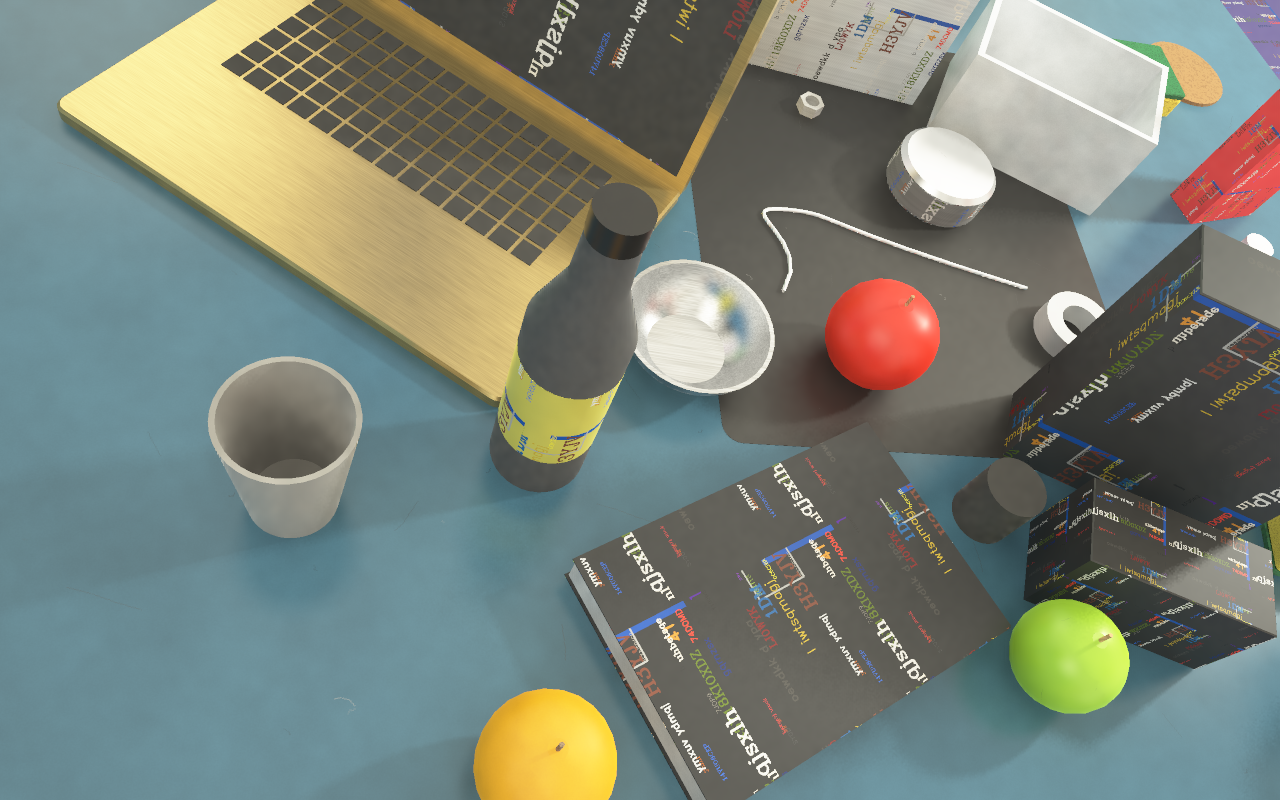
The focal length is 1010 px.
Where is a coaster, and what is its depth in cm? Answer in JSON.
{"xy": [1193, 75], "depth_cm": 104.0}
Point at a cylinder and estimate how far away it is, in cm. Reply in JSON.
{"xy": [999, 500], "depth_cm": 64.9}
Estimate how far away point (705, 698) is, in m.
0.55
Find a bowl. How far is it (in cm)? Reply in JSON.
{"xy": [700, 328], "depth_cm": 71.0}
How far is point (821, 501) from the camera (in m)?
0.64
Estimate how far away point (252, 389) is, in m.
0.52
